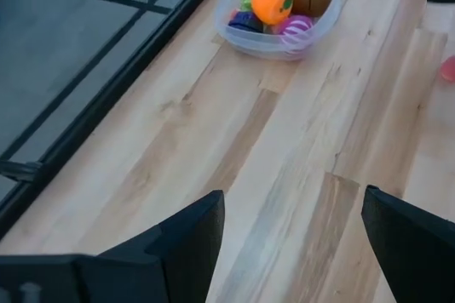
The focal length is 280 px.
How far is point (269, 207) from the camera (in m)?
0.302
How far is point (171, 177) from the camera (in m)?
0.336
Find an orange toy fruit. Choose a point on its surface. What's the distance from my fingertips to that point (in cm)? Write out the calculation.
Where the fingertips would meet: pixel (291, 201), depth ≈ 11.0 cm
Orange toy fruit: pixel (272, 12), depth ≈ 35.9 cm
Forward = object depth - fingertip depth = 35.9 - 11.0 = 24.9 cm
Right of the fingertips ≈ -0.2 cm
Down from the fingertips ≈ -20.3 cm
Straight-line distance = √(forward² + right² + down²) = √(24.9² + (-0.2)² + (-20.3)²) = 32.1 cm
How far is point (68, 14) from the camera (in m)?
2.074
